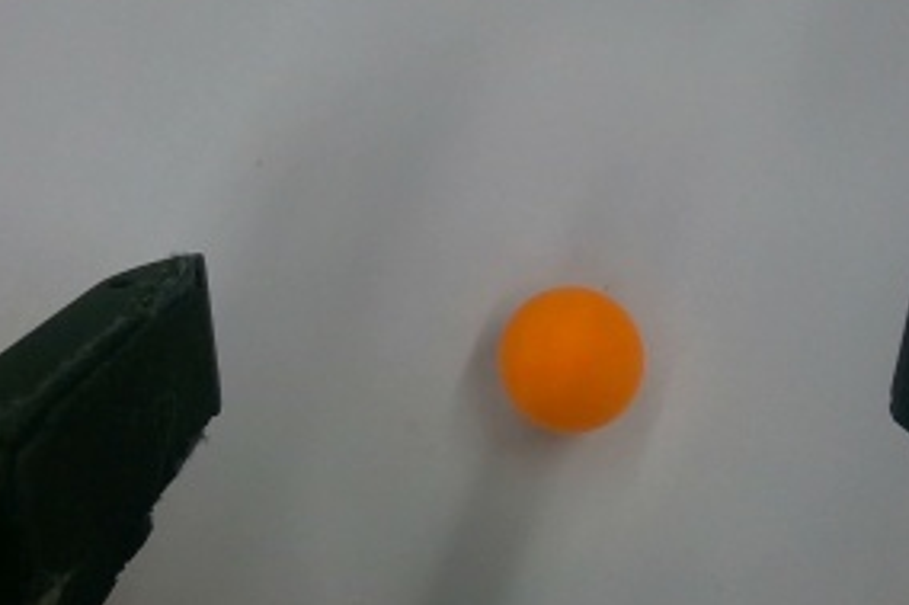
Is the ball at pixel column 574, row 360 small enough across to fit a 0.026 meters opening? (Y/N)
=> N.
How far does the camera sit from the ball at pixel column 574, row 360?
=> In camera coordinates, the ball at pixel column 574, row 360 has a depth of 18.1 centimeters.
